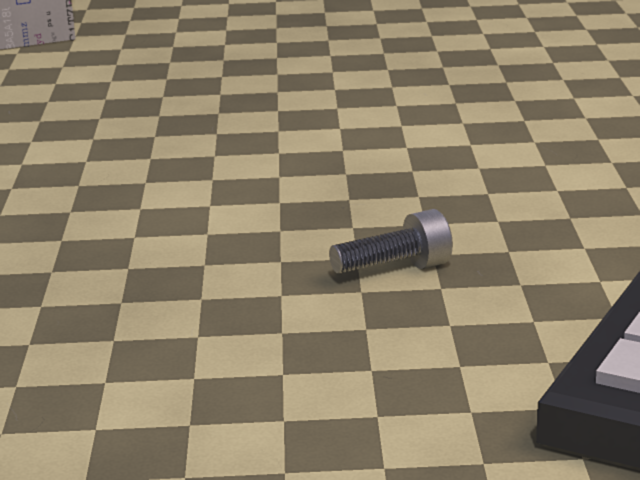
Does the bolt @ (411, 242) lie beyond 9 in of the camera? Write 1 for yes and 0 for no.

1

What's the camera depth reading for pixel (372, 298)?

15.2 in

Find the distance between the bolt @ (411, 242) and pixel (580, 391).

3.7 in

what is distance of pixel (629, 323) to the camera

13.3 in

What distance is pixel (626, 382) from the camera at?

12.2 in

